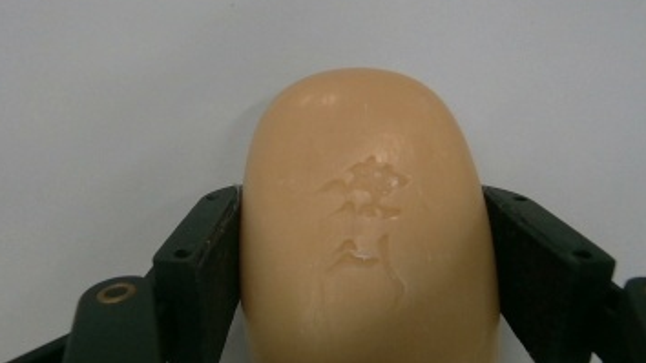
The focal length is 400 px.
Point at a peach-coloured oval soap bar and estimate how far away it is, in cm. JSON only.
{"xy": [369, 278], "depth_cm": 7.3}
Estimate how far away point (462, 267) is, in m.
0.078
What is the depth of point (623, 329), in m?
0.061
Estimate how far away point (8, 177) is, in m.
0.117
